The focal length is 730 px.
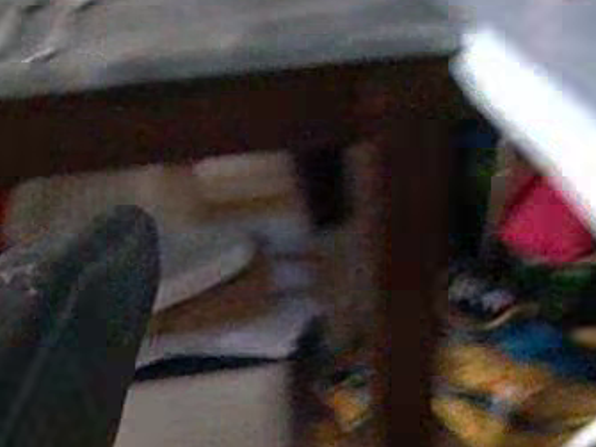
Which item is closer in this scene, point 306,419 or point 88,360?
point 88,360

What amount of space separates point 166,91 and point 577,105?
0.268 m

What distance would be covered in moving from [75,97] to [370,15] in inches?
8.39

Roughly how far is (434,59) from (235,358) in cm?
55.1

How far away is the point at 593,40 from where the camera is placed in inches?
17.18

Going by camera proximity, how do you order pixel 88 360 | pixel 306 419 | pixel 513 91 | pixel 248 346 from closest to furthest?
1. pixel 88 360
2. pixel 513 91
3. pixel 248 346
4. pixel 306 419

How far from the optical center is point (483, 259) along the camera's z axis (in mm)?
1029

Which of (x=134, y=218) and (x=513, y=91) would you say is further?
(x=513, y=91)

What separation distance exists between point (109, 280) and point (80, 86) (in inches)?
16.70

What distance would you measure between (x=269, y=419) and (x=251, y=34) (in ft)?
2.081

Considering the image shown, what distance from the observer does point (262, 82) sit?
49.3cm

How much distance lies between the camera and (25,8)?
599mm

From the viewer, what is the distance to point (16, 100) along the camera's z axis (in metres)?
0.479

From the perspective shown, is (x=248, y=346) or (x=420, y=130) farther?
(x=248, y=346)

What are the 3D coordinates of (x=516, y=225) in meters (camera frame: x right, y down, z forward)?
(0.304, 0.002, 0.980)

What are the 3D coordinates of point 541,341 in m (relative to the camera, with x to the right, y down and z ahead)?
(0.309, 0.148, 0.896)

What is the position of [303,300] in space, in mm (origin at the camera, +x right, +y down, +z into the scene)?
(9, 100, 954)

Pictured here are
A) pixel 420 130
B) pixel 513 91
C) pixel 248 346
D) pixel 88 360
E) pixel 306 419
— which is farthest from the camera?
pixel 306 419

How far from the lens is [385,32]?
480mm

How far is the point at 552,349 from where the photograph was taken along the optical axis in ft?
2.893

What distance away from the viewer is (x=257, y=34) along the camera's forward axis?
50.0 cm

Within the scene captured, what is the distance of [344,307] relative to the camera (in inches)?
37.52

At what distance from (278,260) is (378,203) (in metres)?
0.463
